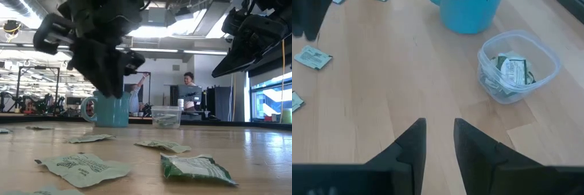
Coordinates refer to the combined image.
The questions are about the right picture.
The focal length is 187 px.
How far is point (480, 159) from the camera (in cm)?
6.9
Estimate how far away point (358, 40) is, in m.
0.327
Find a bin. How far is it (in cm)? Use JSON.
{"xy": [542, 51], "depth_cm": 31.0}
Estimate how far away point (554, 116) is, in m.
0.247
